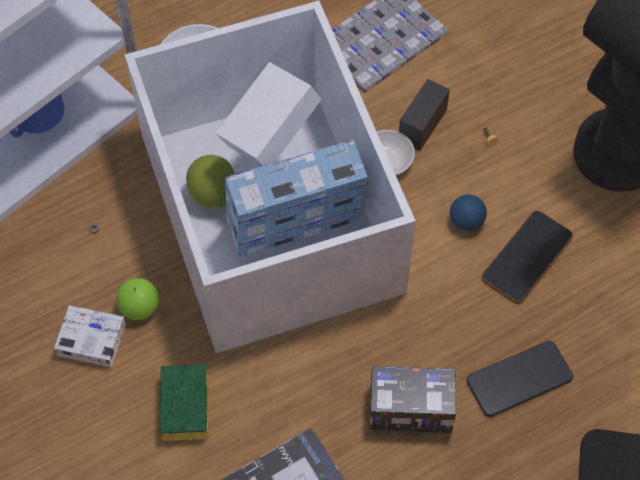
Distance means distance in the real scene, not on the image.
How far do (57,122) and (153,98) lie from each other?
0.615 ft

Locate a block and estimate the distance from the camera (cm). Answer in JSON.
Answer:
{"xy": [424, 113], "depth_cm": 216.1}

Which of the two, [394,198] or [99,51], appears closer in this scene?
[394,198]

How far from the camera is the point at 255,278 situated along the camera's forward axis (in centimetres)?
186.9

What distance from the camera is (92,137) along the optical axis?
219.2cm

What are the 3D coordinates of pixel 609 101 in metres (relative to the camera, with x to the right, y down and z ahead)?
(0.421, -0.202, 2.015)

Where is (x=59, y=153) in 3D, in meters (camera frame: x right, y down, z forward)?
(-0.410, -0.136, 2.178)

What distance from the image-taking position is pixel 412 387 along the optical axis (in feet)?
6.320

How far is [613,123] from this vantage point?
206.7cm

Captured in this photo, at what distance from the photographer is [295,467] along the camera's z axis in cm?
193.4

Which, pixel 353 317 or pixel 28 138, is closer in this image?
pixel 353 317

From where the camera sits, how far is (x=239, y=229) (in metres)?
1.992

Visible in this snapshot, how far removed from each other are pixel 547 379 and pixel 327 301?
33.7 cm

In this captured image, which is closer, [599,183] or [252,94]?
[252,94]

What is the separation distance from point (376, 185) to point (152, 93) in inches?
14.91

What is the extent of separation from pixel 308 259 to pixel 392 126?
42.5 centimetres

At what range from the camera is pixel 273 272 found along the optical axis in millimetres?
1872

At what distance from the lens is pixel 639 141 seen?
6.846 ft
